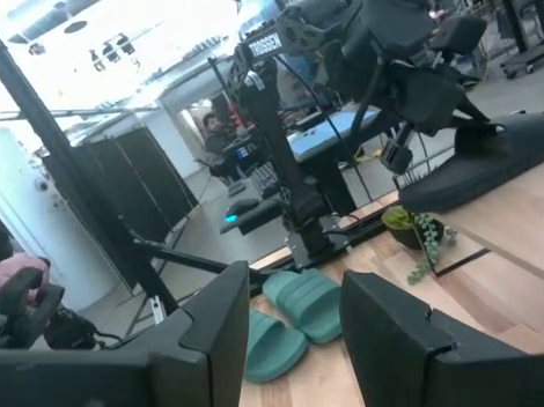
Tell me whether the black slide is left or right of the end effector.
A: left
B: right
B: right
